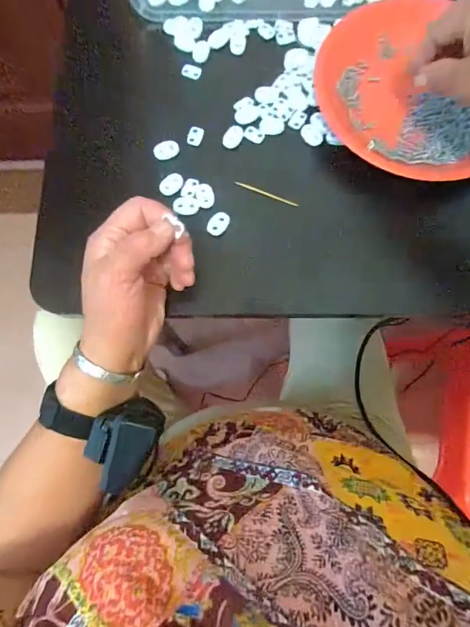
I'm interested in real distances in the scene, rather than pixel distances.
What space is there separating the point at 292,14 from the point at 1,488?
1.657 feet

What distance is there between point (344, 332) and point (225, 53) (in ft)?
1.37

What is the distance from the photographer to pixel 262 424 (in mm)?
360

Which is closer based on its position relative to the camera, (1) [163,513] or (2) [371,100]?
(1) [163,513]

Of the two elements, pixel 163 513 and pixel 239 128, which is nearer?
pixel 163 513

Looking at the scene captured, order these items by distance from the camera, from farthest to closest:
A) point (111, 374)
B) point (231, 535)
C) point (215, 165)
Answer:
point (215, 165) > point (111, 374) > point (231, 535)

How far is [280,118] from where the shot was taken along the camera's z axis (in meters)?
0.36

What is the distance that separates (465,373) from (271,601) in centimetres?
56.3

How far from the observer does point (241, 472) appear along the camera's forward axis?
278 millimetres

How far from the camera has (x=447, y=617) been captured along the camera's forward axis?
6.59 inches

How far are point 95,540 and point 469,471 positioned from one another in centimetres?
57.1

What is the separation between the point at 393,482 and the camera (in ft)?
0.90

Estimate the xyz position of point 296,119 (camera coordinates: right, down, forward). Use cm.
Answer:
(5.8, -18.4, 36.4)

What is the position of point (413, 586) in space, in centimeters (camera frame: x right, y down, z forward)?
(8.5, 12.9, 18.1)

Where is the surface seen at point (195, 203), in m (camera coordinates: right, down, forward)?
(-0.036, -0.098, 0.342)

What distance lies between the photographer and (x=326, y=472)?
0.824 ft

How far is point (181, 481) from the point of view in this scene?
0.953 ft

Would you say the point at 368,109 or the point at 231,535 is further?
the point at 368,109

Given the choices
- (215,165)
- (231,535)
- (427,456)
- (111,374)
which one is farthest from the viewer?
(427,456)

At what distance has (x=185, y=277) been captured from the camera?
11.62 inches

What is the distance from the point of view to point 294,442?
296 millimetres

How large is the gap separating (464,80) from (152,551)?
1.197ft

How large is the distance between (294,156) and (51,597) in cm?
36.9
